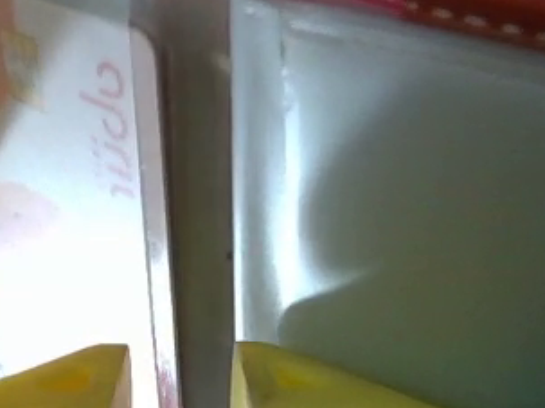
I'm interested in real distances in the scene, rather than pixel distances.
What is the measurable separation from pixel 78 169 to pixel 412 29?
0.184 feet

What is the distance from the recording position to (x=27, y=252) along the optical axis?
0.405 feet

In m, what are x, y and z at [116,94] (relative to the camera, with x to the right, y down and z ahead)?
(-0.021, -0.014, 0.091)

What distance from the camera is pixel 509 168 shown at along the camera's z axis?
0.069 meters

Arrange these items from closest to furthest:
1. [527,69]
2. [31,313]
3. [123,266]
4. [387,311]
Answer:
[527,69], [387,311], [123,266], [31,313]

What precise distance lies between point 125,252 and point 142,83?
0.095ft

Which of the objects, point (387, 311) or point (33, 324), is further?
point (33, 324)

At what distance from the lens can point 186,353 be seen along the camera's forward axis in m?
0.110

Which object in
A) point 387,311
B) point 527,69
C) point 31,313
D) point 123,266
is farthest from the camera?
point 31,313

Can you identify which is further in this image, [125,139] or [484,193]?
[125,139]

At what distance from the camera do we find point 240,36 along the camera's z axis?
7.8cm

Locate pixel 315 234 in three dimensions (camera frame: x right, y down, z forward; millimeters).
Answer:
(5, 3, 85)

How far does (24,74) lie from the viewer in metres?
0.101

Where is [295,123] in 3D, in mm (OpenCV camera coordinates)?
(2, -9, 80)

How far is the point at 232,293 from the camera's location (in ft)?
0.329

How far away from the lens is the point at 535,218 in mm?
70

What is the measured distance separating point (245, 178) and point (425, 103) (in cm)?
2.6

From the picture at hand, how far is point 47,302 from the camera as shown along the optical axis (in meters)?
0.127

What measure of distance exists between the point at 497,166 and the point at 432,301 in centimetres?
1.8

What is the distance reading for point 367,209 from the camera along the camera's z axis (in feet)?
0.261

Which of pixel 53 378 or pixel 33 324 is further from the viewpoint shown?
pixel 33 324
